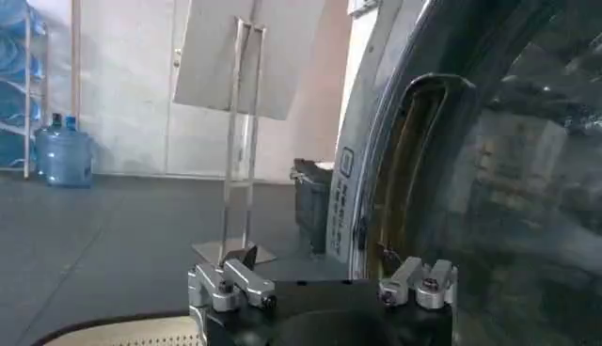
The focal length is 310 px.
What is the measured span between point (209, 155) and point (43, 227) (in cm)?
178.3

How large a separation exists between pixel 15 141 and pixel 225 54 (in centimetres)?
200.3

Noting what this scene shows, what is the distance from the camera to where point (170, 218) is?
1.712m

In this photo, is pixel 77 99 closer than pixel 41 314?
No

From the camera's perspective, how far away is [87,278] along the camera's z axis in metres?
0.978

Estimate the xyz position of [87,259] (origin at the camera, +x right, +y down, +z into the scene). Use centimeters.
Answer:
(-77.9, 28.7, 110.9)

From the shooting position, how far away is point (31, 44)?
228.3cm

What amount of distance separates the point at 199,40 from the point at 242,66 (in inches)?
8.32

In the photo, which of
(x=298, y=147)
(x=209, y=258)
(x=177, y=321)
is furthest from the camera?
(x=298, y=147)

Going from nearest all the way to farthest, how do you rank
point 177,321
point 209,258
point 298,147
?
point 177,321 → point 209,258 → point 298,147

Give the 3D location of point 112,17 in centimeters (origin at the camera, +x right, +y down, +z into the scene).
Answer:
(-163.9, -137.8, 262.7)

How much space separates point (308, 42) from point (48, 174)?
2030 millimetres

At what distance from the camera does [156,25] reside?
9.128 ft

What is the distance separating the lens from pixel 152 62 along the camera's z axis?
2.815 metres

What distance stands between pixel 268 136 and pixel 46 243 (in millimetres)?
2035

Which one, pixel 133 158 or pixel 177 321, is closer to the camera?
pixel 177 321

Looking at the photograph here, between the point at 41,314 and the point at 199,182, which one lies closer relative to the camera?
the point at 41,314

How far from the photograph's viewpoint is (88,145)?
227.7 centimetres

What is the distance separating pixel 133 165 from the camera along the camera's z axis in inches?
111.37

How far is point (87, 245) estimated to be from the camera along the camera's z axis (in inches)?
47.95

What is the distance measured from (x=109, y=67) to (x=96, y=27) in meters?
0.320

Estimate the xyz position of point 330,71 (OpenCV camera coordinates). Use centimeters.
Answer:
(26.1, -107.4, 312.0)

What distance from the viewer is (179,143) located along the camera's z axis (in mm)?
2961
